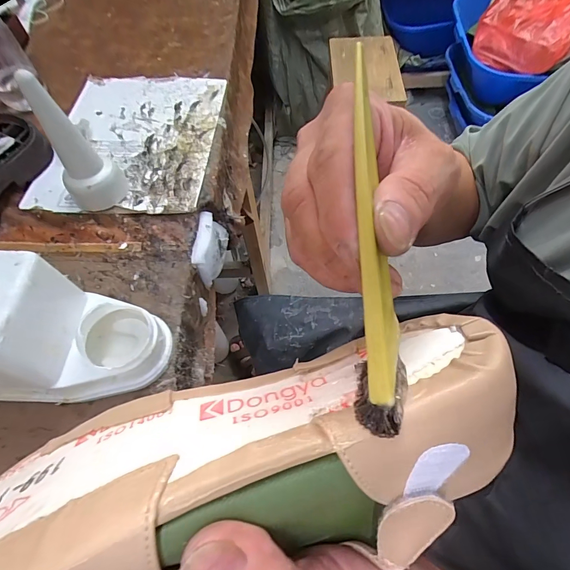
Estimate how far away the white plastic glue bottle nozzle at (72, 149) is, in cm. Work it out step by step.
Opposite edges: (14, 74), (120, 202)
True size ~ 19.5 cm
Apparent size = sqrt((120 - 14)**2 + (202 - 74)**2) = 166 px
Focal length ~ 350 px
Distance from the camera = focal length * true size / apparent size = 350 * 19.5 / 166 = 41.1 cm
